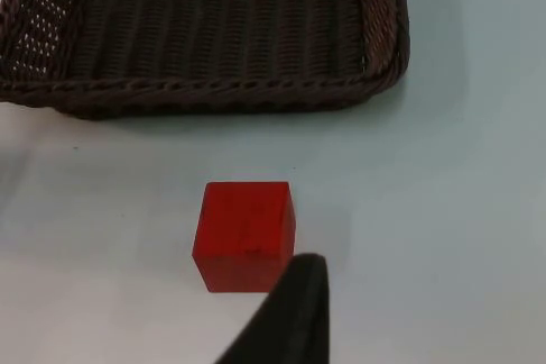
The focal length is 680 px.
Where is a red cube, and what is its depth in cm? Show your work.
Pixel: (242, 252)
Endpoints: (243, 183), (243, 291)
Size in pixels = 291 − 183 = 108 px
True size ≈ 6.4 cm
Depth = focal length × true size / size in pixels = 680 × 6.4 / 108 = 40.3 cm
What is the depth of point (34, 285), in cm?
42.1
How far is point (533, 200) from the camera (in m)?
0.442
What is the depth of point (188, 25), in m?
0.541
